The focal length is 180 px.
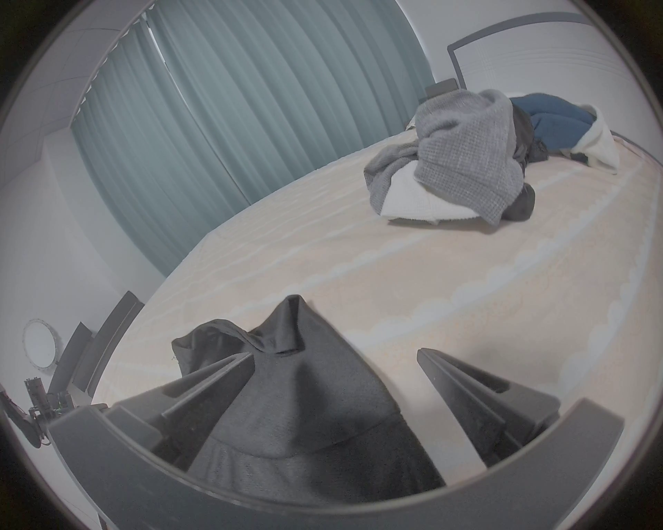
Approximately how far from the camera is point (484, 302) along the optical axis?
3.50 inches

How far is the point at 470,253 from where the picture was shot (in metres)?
0.118

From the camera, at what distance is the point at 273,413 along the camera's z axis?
3.43 inches

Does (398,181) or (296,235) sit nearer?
(398,181)

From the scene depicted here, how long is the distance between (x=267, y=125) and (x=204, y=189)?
30.55 inches

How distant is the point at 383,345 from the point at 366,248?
0.341ft

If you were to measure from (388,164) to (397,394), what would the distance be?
0.876ft

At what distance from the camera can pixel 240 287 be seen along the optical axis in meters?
0.246

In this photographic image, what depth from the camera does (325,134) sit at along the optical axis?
109.7 centimetres

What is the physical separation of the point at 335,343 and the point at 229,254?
423 millimetres

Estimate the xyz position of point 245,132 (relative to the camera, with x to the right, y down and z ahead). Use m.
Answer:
(-0.631, -0.977, 1.055)

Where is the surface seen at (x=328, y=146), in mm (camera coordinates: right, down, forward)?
(-22, -853, 1147)

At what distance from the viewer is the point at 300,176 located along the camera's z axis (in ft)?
4.167

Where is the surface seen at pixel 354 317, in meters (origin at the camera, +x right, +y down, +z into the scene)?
(0.017, 0.038, 0.126)

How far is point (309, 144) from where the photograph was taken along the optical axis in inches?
44.56

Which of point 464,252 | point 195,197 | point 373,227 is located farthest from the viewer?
point 195,197

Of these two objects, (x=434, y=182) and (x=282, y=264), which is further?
(x=282, y=264)

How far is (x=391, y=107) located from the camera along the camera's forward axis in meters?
0.991

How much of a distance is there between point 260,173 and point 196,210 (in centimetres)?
77.6

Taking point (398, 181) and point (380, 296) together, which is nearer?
point (380, 296)

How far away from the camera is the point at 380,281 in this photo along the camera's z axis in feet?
0.461

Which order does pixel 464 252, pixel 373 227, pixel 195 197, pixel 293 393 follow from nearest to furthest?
pixel 293 393, pixel 464 252, pixel 373 227, pixel 195 197
